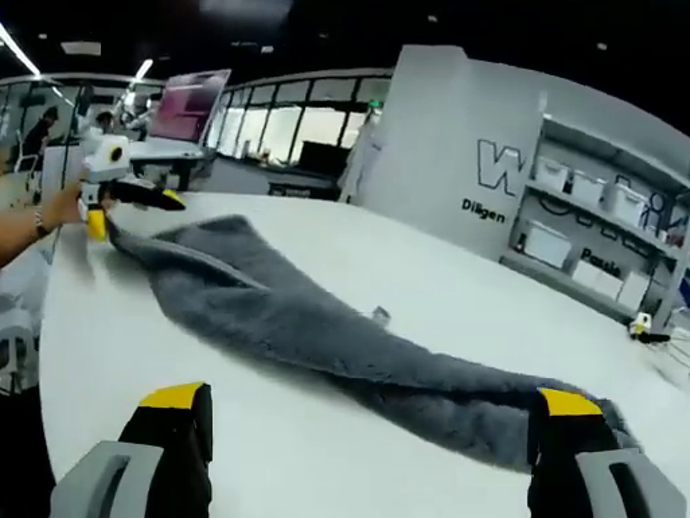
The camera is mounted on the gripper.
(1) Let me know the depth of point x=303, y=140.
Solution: 465.6 cm
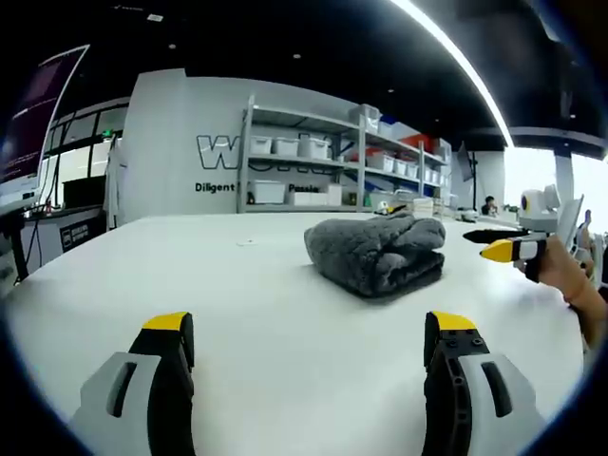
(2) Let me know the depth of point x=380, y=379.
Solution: 9.9 cm
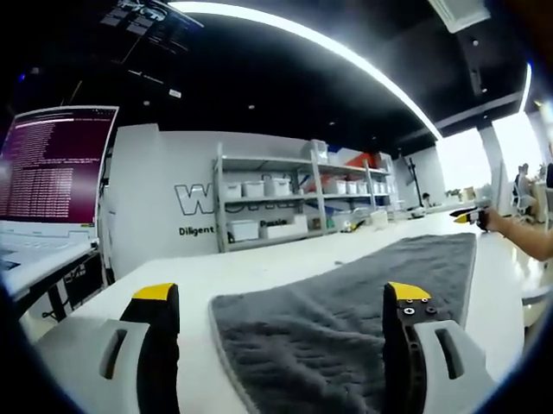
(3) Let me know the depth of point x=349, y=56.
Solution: 143.4 cm
